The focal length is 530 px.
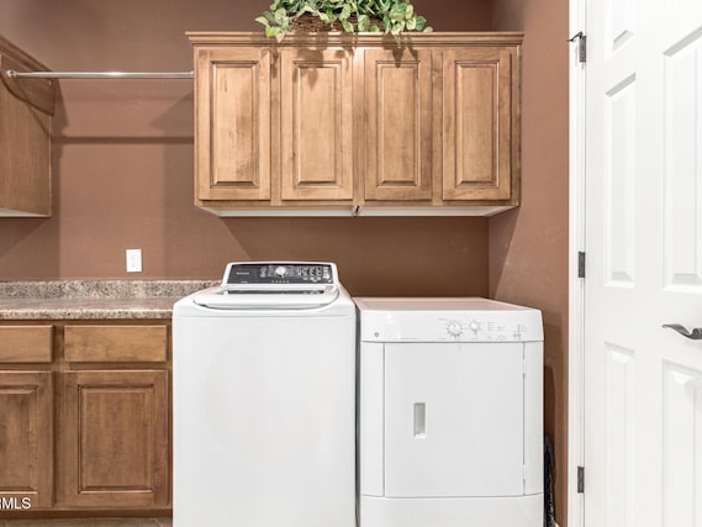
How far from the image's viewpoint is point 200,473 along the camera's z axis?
1840 mm

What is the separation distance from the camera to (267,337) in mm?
1846

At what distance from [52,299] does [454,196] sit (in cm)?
204

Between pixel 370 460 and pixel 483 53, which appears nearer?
pixel 370 460

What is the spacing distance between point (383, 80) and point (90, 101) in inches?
60.9

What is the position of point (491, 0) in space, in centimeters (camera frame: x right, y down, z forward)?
(73, -137, 275)

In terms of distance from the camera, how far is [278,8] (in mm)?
2231

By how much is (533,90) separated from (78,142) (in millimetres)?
2229

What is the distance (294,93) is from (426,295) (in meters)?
1.23

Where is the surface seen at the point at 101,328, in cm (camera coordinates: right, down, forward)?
(-102, 27, 213)

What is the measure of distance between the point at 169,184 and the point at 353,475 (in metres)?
1.74

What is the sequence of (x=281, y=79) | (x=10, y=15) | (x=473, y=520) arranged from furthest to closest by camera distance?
(x=10, y=15), (x=281, y=79), (x=473, y=520)

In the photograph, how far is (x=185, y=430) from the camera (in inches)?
72.5

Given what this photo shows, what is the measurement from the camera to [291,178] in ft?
7.53

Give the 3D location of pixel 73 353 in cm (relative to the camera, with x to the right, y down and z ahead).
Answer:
(-114, 37, 212)

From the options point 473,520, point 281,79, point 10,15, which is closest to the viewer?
point 473,520

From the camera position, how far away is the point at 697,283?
1.19 meters

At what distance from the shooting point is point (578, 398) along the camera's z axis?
1.78 meters

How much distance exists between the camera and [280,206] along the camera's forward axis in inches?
92.1

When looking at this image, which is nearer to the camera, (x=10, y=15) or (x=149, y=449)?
(x=149, y=449)

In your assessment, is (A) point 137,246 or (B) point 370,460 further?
(A) point 137,246

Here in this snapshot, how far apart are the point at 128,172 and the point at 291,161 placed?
3.28 ft

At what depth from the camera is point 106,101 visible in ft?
8.88
